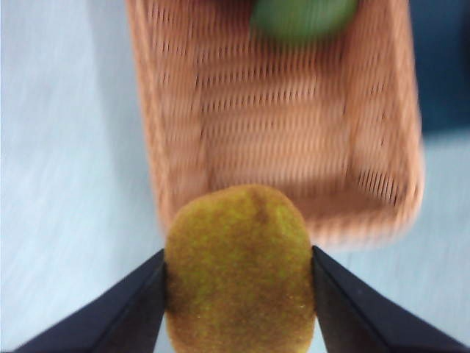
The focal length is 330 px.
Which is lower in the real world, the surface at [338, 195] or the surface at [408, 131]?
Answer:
The surface at [338, 195]
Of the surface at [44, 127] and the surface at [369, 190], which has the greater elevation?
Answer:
The surface at [369, 190]
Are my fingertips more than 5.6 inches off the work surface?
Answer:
Yes
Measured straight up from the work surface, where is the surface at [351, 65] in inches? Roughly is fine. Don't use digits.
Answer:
One inch
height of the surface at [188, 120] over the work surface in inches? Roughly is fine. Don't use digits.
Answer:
One inch
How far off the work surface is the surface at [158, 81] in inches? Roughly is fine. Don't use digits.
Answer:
Two inches
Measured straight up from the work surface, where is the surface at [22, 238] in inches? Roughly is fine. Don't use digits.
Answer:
Zero inches
